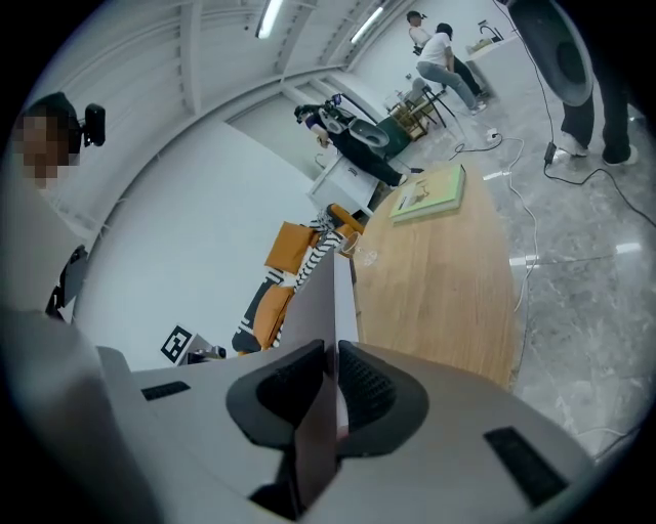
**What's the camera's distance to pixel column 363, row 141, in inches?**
About 56 in from the camera.

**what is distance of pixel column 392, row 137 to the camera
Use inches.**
It's roughly 87 in from the lens.

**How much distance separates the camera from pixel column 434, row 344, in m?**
0.22 m or so.

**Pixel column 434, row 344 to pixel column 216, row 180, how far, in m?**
Somewhere around 2.24 m.

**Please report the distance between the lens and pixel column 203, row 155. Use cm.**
I'd estimate 135 cm.

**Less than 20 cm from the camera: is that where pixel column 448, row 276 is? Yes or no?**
no

